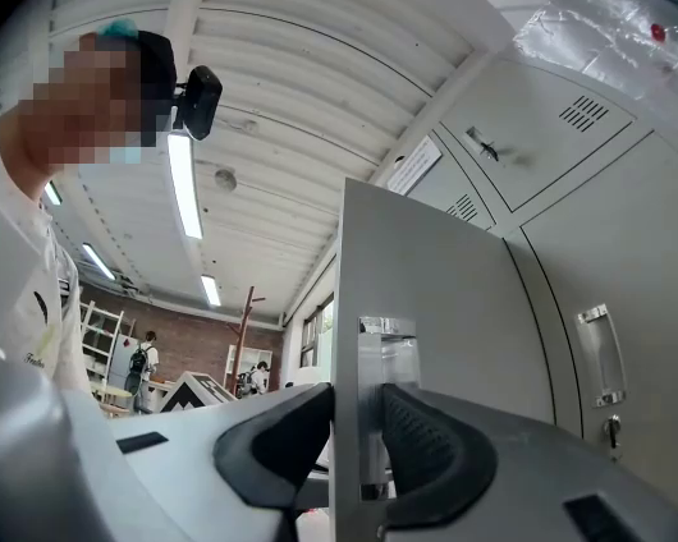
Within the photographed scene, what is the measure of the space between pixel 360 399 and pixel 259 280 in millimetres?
3701

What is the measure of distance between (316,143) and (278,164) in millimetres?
412

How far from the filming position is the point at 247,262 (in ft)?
9.901

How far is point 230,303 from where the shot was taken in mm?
4410

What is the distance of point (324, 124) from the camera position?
54.59 inches

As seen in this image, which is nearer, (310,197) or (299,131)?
(299,131)

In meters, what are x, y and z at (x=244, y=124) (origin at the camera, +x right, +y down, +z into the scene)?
(-0.787, -1.216, 1.338)

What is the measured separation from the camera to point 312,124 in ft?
4.550

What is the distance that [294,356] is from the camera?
385.5 cm

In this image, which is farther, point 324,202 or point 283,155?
point 324,202

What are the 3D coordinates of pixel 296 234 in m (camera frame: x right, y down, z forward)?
(-0.552, -0.472, 2.465)

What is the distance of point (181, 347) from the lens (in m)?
3.789

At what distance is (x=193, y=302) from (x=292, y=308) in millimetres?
2534

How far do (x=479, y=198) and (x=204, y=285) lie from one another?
373.8 centimetres

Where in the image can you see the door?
[445, 308]

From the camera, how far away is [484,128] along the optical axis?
0.982ft

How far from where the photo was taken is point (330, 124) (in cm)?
138.6

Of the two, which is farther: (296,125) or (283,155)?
(283,155)
